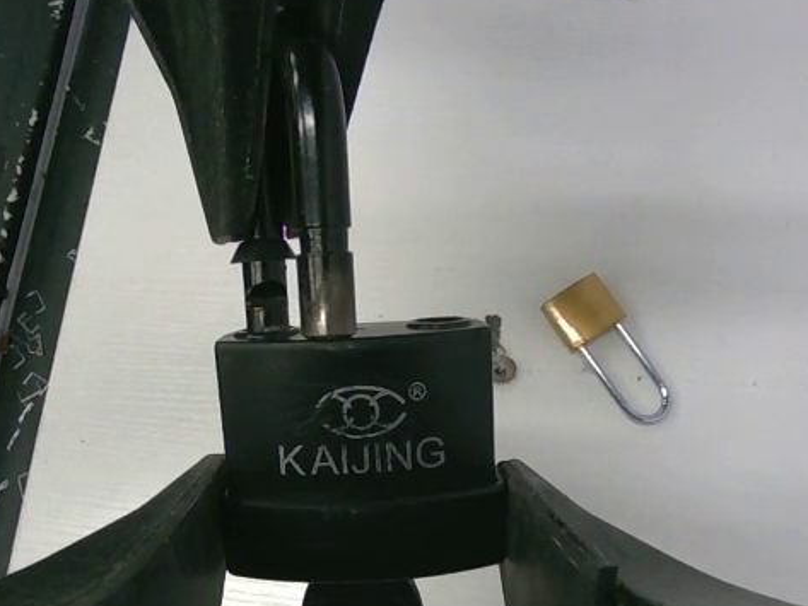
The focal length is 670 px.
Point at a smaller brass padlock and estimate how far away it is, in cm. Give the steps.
Position in the image: (585, 309)
Opposite edges: (567, 287), (657, 421)
Apparent span = √((657 − 567)² + (421 − 287)²) = 161 px
Physical span ≈ 7.3 cm
Depth = focal length × physical span / apparent span = 670 × 7.3 / 161 = 30.4 cm
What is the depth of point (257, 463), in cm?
12.7
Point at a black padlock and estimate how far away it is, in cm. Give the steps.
Position in the image: (359, 437)
Opposite edges: (227, 463), (493, 442)
Apparent span = √((493 − 227)² + (463 − 442)²) = 267 px
Physical span ≈ 5.1 cm
Depth = focal length × physical span / apparent span = 670 × 5.1 / 267 = 12.8 cm
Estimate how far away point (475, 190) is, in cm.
34.1
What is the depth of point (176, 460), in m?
0.32
